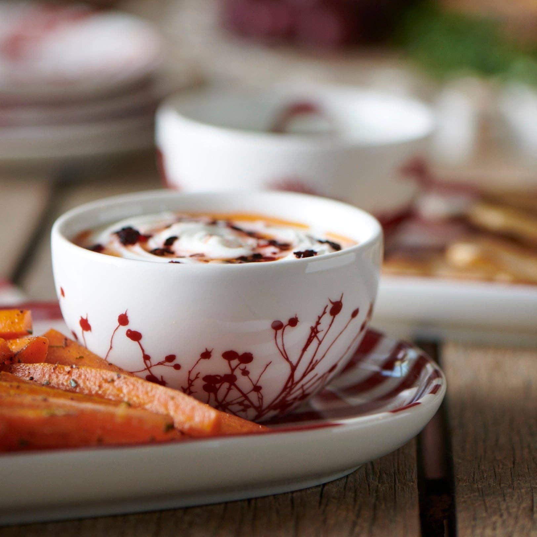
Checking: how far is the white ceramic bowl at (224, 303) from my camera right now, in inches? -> 15.9
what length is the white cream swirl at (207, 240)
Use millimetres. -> 94
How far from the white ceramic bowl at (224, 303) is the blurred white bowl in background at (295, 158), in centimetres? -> 18.0
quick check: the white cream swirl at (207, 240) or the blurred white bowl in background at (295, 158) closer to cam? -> white cream swirl
